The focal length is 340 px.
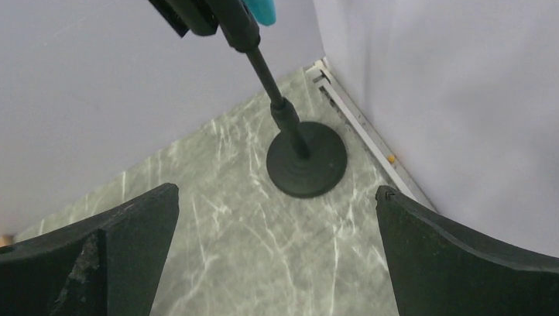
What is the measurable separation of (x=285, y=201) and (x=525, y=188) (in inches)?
10.94

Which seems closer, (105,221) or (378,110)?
(105,221)

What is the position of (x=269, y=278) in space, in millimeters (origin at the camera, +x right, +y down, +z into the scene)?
(-12, 149, 419)

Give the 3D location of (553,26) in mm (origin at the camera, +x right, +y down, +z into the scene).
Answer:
(123, -59, 145)

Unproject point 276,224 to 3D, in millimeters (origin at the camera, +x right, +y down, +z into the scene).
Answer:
(-3, 86, 442)

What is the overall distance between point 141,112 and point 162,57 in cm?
9.4

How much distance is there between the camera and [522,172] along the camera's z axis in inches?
8.77

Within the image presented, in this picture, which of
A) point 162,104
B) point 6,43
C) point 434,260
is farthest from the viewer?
point 162,104

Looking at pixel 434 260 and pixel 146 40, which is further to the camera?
pixel 146 40

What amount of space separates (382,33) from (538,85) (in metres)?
0.16

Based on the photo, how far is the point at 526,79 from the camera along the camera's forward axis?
176 millimetres

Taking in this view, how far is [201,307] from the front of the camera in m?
0.43

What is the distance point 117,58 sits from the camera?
377mm

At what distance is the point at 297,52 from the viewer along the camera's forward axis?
0.50 metres

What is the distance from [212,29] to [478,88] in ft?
0.58

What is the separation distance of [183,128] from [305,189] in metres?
0.22

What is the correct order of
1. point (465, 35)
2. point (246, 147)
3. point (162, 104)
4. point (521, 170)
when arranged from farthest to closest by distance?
point (246, 147)
point (162, 104)
point (521, 170)
point (465, 35)

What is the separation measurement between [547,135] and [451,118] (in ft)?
0.30

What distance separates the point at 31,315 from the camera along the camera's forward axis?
0.221 feet

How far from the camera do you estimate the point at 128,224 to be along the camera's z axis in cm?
10.6

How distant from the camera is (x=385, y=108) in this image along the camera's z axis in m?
0.40

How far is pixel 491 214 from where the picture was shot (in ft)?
0.98
